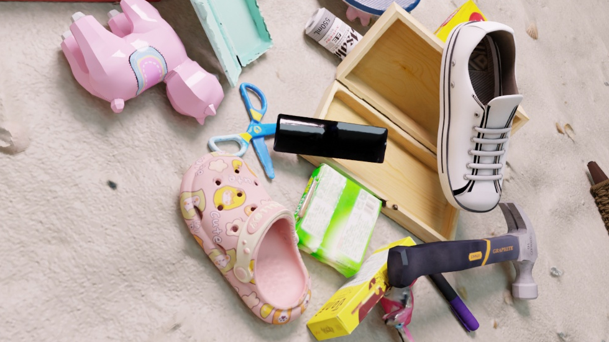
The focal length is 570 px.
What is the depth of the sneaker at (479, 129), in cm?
70.5
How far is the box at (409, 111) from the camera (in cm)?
77.7
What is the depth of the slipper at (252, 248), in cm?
58.4
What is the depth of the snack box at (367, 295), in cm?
64.7
